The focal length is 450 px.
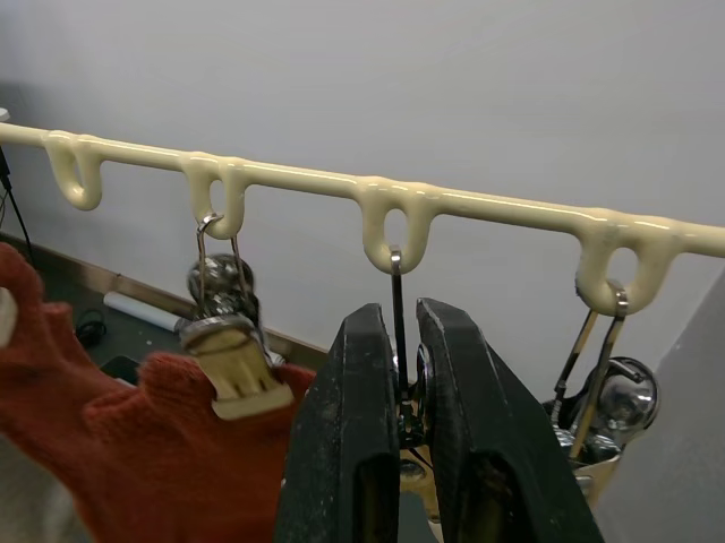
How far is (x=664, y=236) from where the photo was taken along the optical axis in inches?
3.87

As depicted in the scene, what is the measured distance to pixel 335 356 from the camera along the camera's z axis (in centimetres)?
7.8

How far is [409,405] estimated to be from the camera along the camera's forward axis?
8.5cm

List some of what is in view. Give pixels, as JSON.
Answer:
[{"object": "silver clip", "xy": [399, 410]}]

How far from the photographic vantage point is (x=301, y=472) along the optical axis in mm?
61

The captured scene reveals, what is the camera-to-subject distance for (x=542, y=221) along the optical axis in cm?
10.2

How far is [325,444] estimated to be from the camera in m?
0.063

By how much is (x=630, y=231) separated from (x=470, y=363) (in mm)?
56

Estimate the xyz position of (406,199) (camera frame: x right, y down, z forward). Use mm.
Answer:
(11, -17, 107)

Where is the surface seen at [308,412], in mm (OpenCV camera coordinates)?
(-8, 23, 69)

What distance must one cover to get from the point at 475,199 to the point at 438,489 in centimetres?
6.5

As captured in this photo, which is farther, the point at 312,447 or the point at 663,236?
the point at 663,236

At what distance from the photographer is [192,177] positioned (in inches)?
4.76

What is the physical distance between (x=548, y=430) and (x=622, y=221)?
0.059m

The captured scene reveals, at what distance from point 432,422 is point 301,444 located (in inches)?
1.06

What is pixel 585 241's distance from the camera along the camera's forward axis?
0.337ft
